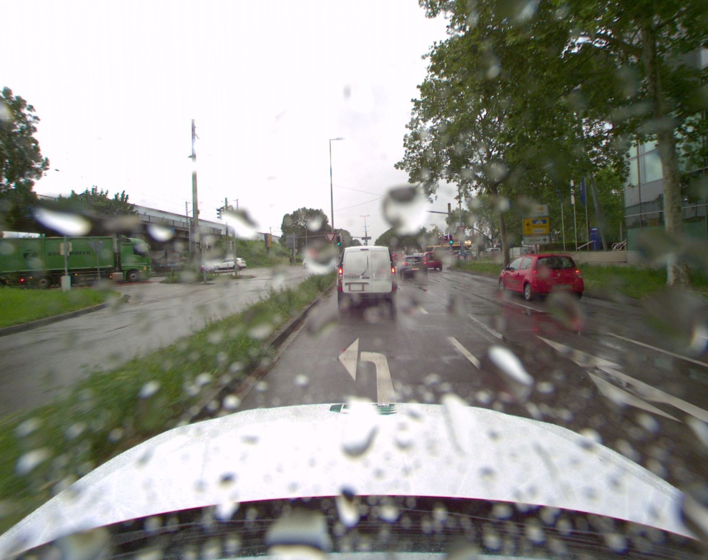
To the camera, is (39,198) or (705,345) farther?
(39,198)

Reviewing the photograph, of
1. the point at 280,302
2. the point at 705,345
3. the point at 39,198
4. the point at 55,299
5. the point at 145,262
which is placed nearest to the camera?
the point at 705,345

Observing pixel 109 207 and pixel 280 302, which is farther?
pixel 109 207

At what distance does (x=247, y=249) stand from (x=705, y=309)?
7085cm

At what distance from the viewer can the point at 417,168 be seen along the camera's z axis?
27812 millimetres

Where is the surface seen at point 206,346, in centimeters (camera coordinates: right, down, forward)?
(-187, 82, 519)

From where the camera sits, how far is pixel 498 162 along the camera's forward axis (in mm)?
23774

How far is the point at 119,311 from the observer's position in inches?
598

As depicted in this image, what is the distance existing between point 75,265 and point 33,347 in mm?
26832

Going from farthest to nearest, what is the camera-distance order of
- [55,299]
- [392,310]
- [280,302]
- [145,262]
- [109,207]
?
[109,207], [145,262], [55,299], [392,310], [280,302]

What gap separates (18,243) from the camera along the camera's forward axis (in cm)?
2927

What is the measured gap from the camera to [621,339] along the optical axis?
270 inches

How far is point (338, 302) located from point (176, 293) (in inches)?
530

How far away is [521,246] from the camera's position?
23.0 metres

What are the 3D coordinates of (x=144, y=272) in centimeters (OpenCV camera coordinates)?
(-1761, -65, 3408)

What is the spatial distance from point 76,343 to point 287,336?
4.88 m

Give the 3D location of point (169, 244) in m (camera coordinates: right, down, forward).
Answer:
(-28.75, -5.63, 62.79)

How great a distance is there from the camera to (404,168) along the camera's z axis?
94.2 feet

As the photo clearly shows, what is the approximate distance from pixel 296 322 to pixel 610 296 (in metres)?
9.94

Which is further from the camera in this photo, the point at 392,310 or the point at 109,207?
the point at 109,207

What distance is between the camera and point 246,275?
34.6 meters

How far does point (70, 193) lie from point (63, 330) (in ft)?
236

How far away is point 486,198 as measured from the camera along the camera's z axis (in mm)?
23272
